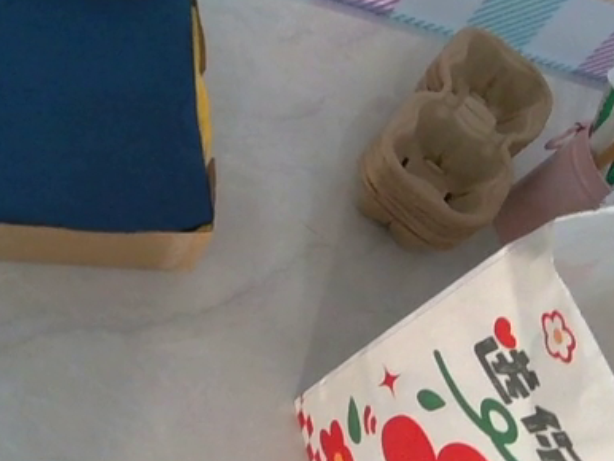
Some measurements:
Comparing the blue cloth with the brown cup carrier, the object at greater depth is the brown cup carrier.
The distance separating the pink holder located at (567,183) and the brown cup carrier located at (462,158) is roughly 9.0 centimetres.
The range from the camera to the pink holder is 50.7 centimetres.
The brown cup carrier has a width of 10.2 centimetres.
